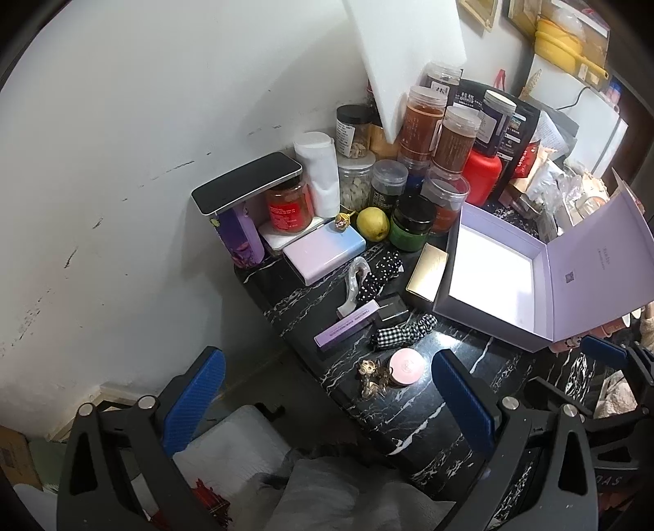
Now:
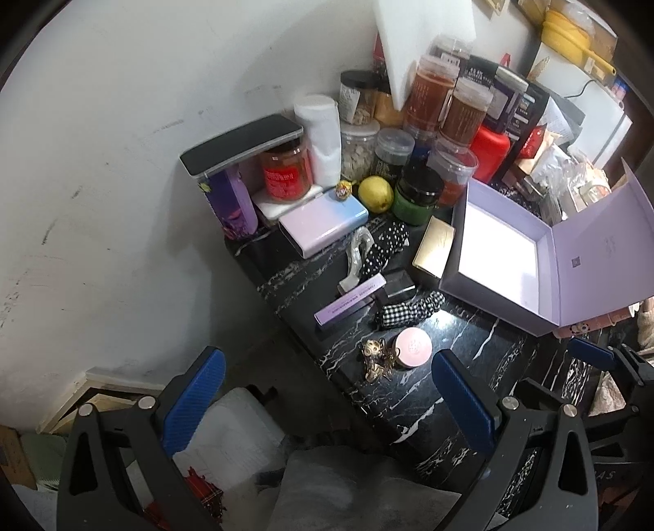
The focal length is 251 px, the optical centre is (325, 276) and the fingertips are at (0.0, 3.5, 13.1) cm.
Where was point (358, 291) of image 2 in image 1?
[354, 316]
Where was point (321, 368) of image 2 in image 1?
[321, 385]
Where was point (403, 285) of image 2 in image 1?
[397, 309]
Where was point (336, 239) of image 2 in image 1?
[336, 268]
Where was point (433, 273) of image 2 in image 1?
[426, 297]
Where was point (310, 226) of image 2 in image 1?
[312, 256]
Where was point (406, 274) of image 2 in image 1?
[399, 299]
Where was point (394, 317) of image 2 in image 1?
[388, 339]
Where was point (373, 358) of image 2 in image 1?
[368, 376]
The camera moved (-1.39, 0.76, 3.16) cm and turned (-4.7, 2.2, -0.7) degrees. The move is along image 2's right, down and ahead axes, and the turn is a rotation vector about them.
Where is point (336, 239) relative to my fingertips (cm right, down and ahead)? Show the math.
Same point in image 1: (336, 268)
Lens distortion: small
Without the rotation = (336, 268) rotated by (4.7, -2.2, 0.7) degrees = (327, 247)
Parallax in x = 327 - 336 = -9 px, too small to triangulate
Depth ≈ 36.2 cm
Right of the camera = (x - centre x) * depth / focal length = (336 - 325) * 36.2 / 251 = 1.6 cm
Down from the camera = (y - centre y) * depth / focal length = (239 - 276) * 36.2 / 251 = -5.3 cm
Offset = (right, down, depth) - fingertips = (1.6, -5.3, 36.2) - (0.0, 3.5, 13.1) = (1.6, -8.8, 23.1) cm
Between the fingers? no
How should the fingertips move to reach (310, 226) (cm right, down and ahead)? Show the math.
Same point in image 1: (312, 256)
Lens distortion: small
Without the rotation = (312, 256) rotated by (4.7, -2.2, 0.7) degrees = (303, 235)
Parallax in y = 235 - 226 = 9 px, too small to triangulate
Depth ≈ 34.2 cm
Right of the camera = (x - centre x) * depth / focal length = (310 - 325) * 34.2 / 251 = -2.0 cm
Down from the camera = (y - centre y) * depth / focal length = (226 - 276) * 34.2 / 251 = -6.8 cm
Offset = (right, down, depth) - fingertips = (-2.0, -6.8, 34.2) - (0.0, 3.5, 13.1) = (-2.0, -10.3, 21.1) cm
Between the fingers? no
